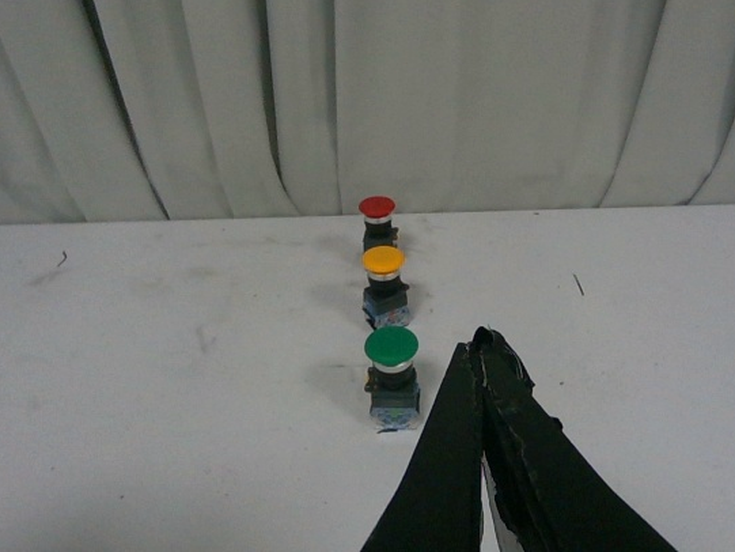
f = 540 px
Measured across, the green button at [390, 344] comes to 0.036 m.
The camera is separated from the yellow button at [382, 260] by 0.475 m.
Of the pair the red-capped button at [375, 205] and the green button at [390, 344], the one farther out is the red-capped button.
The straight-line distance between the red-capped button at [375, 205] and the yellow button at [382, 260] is 0.102 m.
